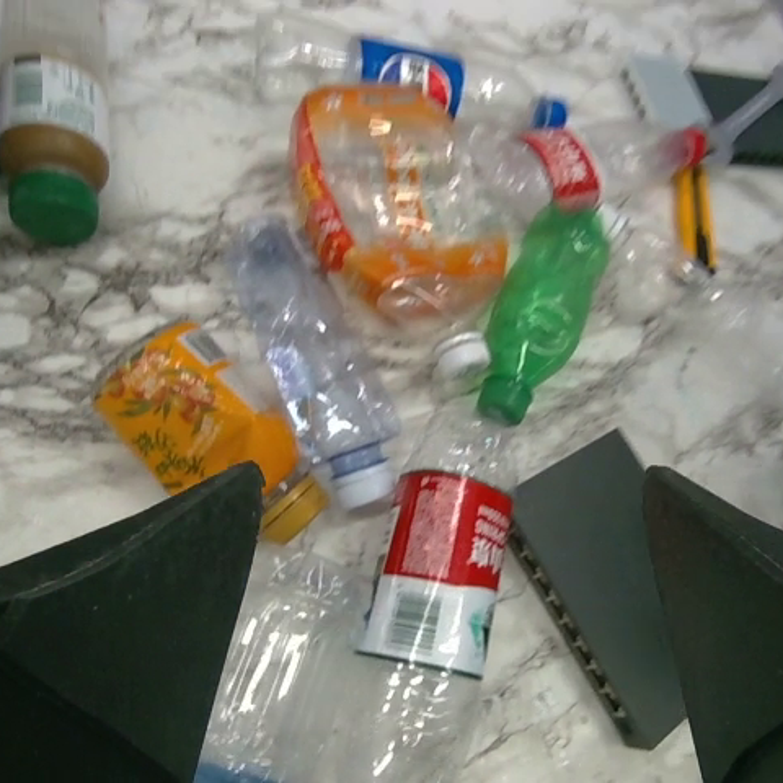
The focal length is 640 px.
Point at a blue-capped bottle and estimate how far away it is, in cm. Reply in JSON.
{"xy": [305, 53], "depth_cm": 41.1}
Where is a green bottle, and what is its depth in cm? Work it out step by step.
Location: (542, 309)
Opposite edges: (499, 295), (584, 325)
Size in the image = √((584 - 499)² + (325 - 295)²) = 90 px
Actual size ≈ 5.8 cm
Depth = focal length · actual size / size in the image = 640 · 5.8 / 90 = 41.2 cm
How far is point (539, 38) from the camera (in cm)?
58.8
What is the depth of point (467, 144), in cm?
43.4
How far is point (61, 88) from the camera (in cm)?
34.0
